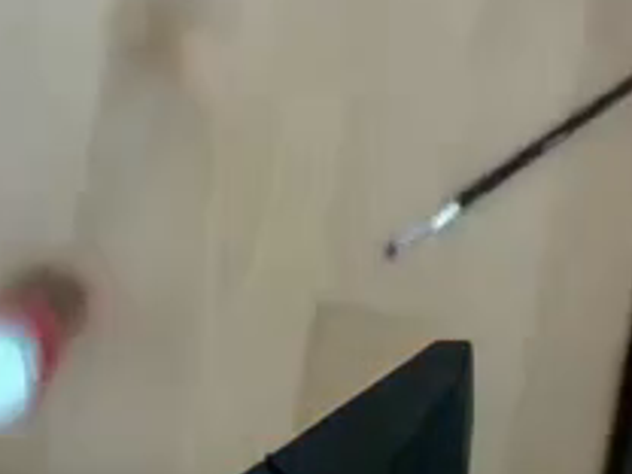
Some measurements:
(1) depth from camera for the spot at column 536, row 205
Measure in cm.
Solution: 41.9 centimetres
(2) The spot at column 186, row 414 is how far from the camera (cm)?
Solution: 41.8 centimetres
(3) quick q: the spot at column 505, row 439 under 30 centimetres from the cam? (Y/N)
Solution: N
(4) How far does the camera sit from the spot at column 505, row 1 (cm)?
Solution: 40.7 centimetres
(5) I want to know how far the spot at column 487, row 171 is from the camera. Measure in cm.
Solution: 41.6 centimetres
(6) How far into the scene is the spot at column 335, row 199, counting from the camera (cm)?
Solution: 41.2 centimetres
(7) For the log: distance between the spot at column 505, row 439 and the spot at column 505, row 1 (cm)?
Solution: 19.1 centimetres
(8) What's the straight distance from the spot at column 536, row 205 over to the spot at column 335, row 199 (cm)?
Solution: 8.6 centimetres
